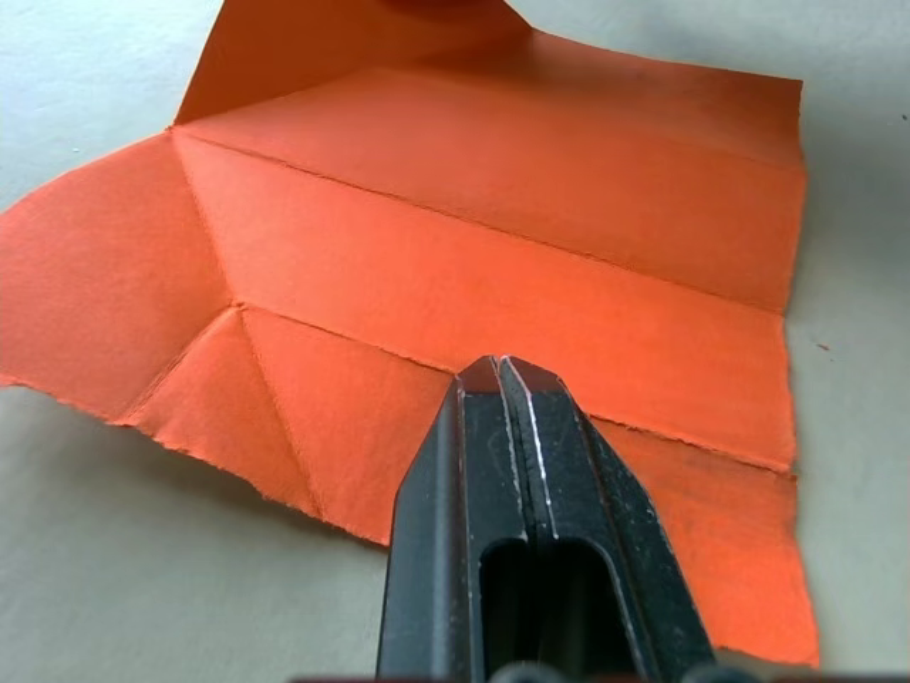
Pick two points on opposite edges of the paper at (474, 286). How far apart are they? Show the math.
Actual size ≈ 15.1 cm
Edges: (65, 175), (787, 371)
Size in pixels = √((787 − 65)² + (371 − 175)²) = 748 px
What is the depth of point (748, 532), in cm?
9.0
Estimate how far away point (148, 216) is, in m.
0.11
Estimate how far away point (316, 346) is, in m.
0.10
